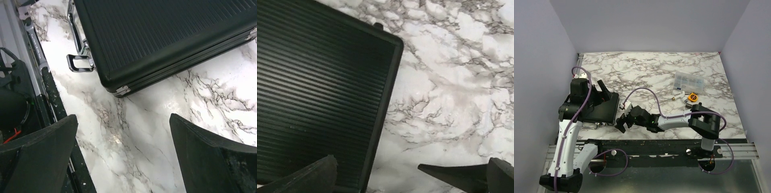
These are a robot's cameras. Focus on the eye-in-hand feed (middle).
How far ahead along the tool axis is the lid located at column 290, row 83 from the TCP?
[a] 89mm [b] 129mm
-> b
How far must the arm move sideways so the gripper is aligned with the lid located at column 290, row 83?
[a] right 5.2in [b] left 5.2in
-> b
